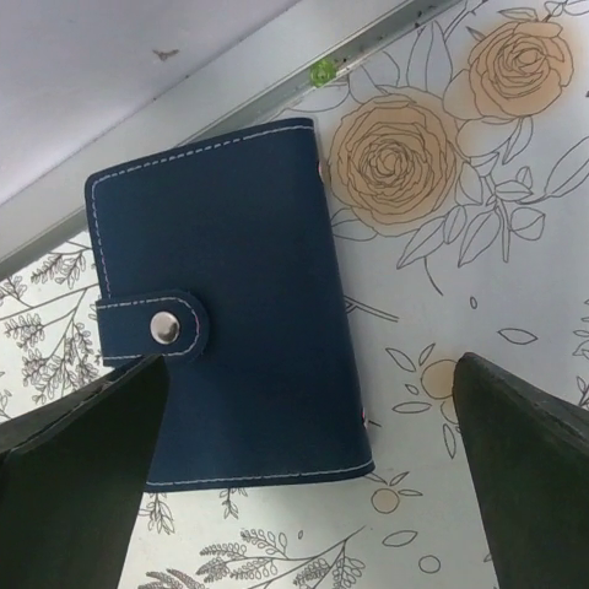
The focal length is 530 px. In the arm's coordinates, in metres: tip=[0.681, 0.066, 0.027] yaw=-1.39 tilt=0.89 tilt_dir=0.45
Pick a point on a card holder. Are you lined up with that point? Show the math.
Card holder: at (209, 221)
Going straight down, the gripper lands at: (309, 365)
Error right in the image ≈ -0.030 m
Error up in the image ≈ 0.042 m
Image right, in the arm's axes = (cos(yaw), sin(yaw)) = (cos(-1.39), sin(-1.39)) = (0.180, -0.984)
Image up, in the arm's axes = (-sin(yaw), cos(yaw)) = (0.984, 0.180)
Move = error right * image right + error up * image up = -0.030 * (0.180, -0.984) + 0.042 * (0.984, 0.180) = (0.036, 0.037) m
Target = tip + move = (0.681, 0.066) + (0.036, 0.037) = (0.717, 0.103) m
Length of the move = sqrt(0.036^2 + 0.037^2) = 0.052 m
Lined up (within 0.02 m)? 0.052 >= 0.02, so no
